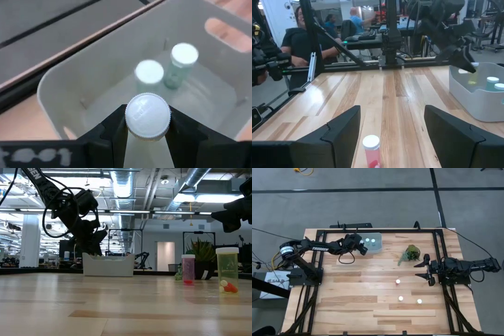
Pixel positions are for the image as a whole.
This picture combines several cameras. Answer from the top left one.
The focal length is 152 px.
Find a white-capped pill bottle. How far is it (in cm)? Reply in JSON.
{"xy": [147, 116], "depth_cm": 8.8}
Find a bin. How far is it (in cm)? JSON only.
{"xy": [216, 74], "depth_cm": 20.8}
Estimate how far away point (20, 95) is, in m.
0.196
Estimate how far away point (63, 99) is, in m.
0.149
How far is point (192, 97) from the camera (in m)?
0.198
